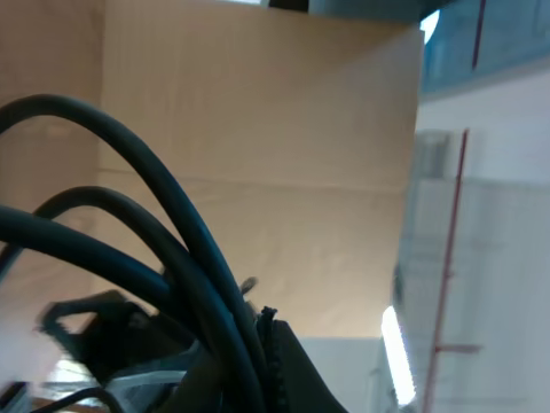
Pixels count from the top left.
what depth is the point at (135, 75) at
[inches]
Estimated at 33.3 in.
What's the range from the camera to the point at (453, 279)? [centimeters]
About 315.8 cm.
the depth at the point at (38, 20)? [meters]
0.553 m from the camera.
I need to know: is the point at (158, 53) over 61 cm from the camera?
Yep
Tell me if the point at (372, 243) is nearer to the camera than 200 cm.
Yep
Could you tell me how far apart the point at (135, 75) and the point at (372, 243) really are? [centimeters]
71.5 cm
